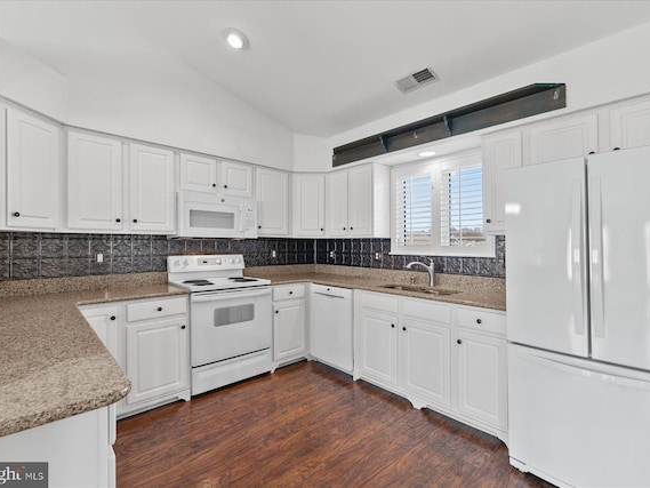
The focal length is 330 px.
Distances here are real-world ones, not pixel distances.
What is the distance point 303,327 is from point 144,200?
1.98 m

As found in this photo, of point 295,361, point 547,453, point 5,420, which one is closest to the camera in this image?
point 5,420

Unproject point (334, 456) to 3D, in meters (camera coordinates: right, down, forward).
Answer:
(0.06, 1.32, 2.03)

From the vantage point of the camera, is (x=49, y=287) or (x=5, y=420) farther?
(x=49, y=287)

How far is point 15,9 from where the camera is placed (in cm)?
230

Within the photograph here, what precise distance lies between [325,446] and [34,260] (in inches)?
102

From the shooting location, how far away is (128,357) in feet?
8.13

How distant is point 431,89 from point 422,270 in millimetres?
1681

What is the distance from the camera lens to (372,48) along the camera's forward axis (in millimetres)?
2437

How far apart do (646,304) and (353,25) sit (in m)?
2.37

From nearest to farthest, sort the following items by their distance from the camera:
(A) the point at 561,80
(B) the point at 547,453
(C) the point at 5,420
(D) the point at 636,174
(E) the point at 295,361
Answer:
(C) the point at 5,420
(D) the point at 636,174
(B) the point at 547,453
(A) the point at 561,80
(E) the point at 295,361

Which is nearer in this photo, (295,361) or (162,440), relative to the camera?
(162,440)

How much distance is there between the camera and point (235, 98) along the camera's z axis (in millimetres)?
3463

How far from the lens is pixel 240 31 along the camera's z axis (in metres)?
2.60

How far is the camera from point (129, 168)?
2811 millimetres

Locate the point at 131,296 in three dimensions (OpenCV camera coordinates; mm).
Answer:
(-1436, 392, 2478)

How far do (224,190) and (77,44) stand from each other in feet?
5.06

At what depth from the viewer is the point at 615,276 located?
1511mm

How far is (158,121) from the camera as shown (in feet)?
9.66

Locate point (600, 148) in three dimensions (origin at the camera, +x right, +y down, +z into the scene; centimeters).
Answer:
(169, -59, 194)

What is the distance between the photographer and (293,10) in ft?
7.52

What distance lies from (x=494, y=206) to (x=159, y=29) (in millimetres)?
3061

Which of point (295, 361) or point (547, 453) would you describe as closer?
point (547, 453)
